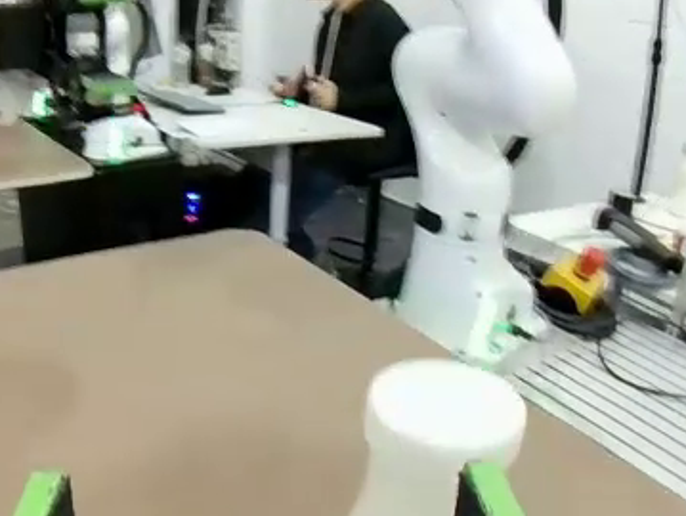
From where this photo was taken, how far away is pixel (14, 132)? Pixel (14, 132) sits about 1.952 m away.
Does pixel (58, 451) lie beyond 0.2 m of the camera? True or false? true
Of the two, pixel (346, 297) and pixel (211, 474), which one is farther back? I think pixel (346, 297).
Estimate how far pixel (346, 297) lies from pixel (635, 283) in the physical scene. It's about 0.568 m.
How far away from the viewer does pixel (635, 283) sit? I'd say 1.027 m.
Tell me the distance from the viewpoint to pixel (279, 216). I'd say 2.044 m.
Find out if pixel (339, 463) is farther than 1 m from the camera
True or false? false
